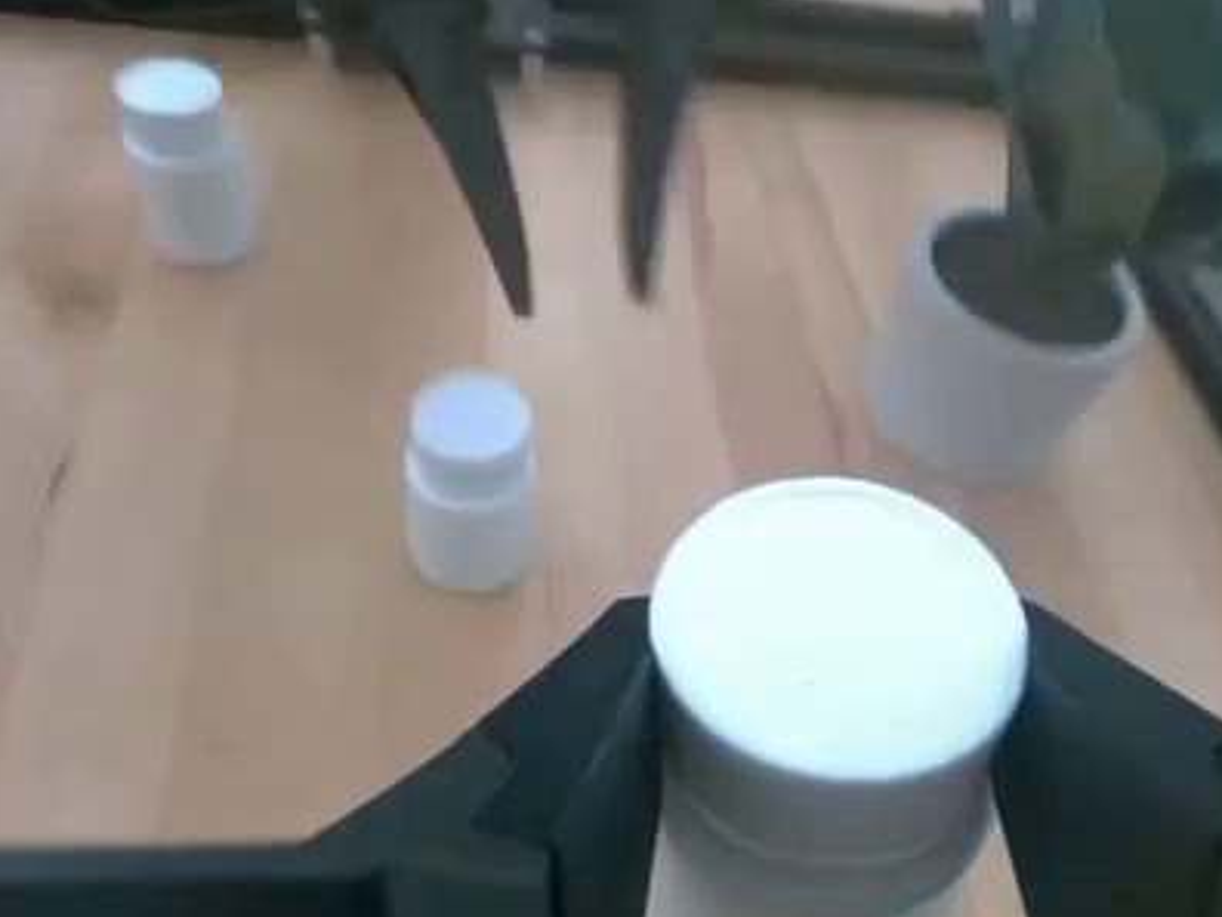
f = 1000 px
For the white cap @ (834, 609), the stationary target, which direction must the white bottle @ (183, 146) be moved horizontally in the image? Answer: right
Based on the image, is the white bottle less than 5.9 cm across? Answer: yes
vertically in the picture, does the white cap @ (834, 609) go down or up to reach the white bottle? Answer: up
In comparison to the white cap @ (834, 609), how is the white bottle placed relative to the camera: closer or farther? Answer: farther
